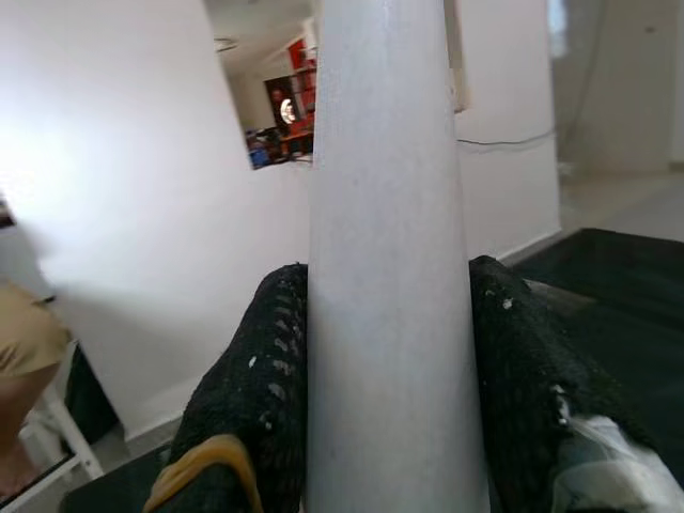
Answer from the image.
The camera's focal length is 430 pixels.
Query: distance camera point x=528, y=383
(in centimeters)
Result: around 6.0 cm
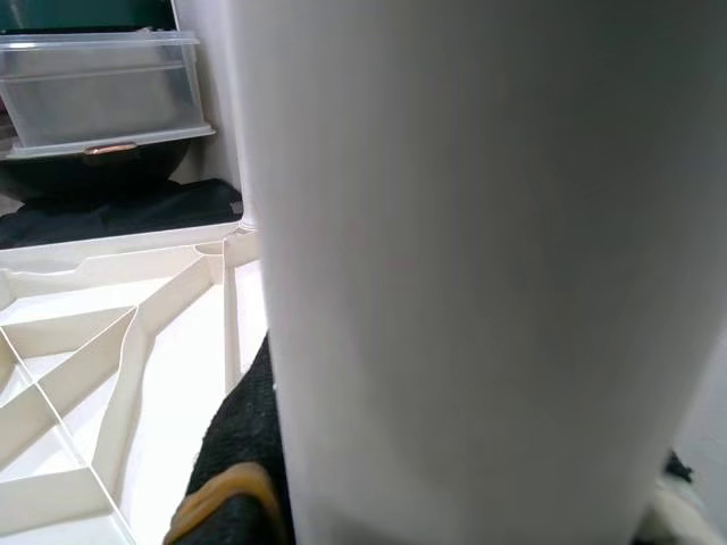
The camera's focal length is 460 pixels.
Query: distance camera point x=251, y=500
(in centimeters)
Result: around 6.3 cm
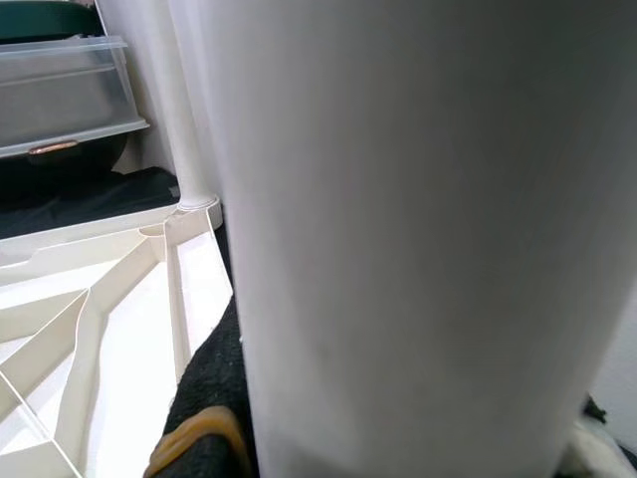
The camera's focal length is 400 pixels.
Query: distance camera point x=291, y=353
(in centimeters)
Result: around 6.0 cm
